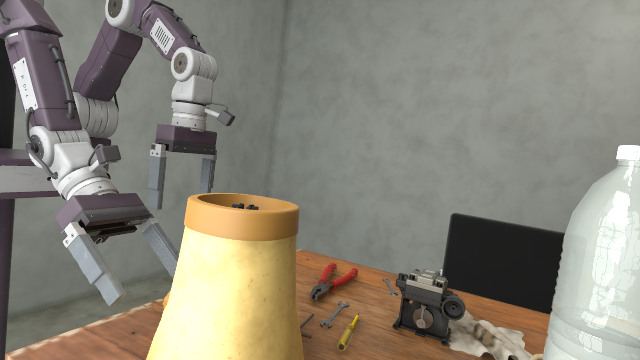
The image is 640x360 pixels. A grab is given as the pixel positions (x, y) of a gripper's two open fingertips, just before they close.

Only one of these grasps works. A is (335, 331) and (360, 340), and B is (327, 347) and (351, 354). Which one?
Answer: A

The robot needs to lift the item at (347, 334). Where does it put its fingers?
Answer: [[335, 336], [357, 342]]

